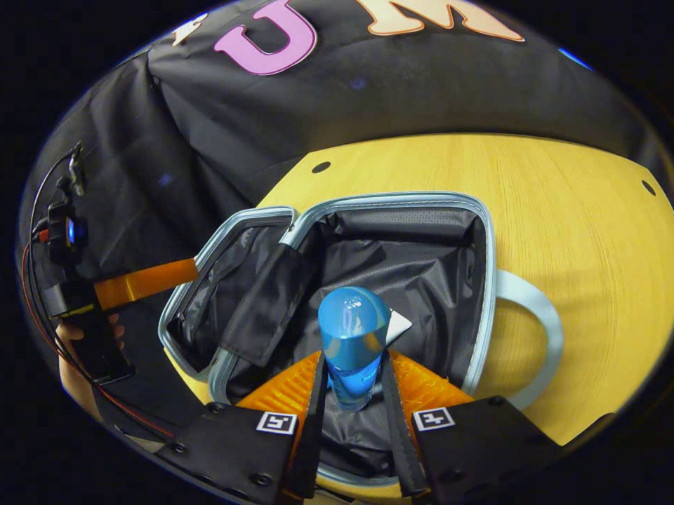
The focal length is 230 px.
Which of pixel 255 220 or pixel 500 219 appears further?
pixel 255 220

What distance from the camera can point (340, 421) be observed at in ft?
0.582

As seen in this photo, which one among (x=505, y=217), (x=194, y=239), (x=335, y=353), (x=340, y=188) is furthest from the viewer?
(x=194, y=239)

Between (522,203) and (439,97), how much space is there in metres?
0.347

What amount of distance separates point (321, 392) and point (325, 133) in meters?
0.668

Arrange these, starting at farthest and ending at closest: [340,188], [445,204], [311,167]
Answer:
1. [311,167]
2. [340,188]
3. [445,204]

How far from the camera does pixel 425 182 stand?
1.254 ft

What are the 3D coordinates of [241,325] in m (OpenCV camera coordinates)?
(-0.114, 0.096, 0.237)

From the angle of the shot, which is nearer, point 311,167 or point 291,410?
point 291,410

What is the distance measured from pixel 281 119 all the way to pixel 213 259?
1.616ft

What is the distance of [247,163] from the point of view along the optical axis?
753mm

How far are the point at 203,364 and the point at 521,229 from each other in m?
0.513

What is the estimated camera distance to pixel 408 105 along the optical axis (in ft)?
1.362

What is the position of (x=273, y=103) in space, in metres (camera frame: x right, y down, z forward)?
(-0.190, -0.485, 0.493)

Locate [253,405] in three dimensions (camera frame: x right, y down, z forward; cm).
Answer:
(-3.9, 7.7, 7.3)

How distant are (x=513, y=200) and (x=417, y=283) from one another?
0.774 ft

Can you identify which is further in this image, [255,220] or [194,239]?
[194,239]

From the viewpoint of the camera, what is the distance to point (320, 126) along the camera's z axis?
547 mm

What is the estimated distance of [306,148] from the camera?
2.092ft

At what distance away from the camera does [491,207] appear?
11.24 inches

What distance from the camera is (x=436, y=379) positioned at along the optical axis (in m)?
0.093

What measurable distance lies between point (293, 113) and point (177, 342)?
2.197 feet

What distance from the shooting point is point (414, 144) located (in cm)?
48.3
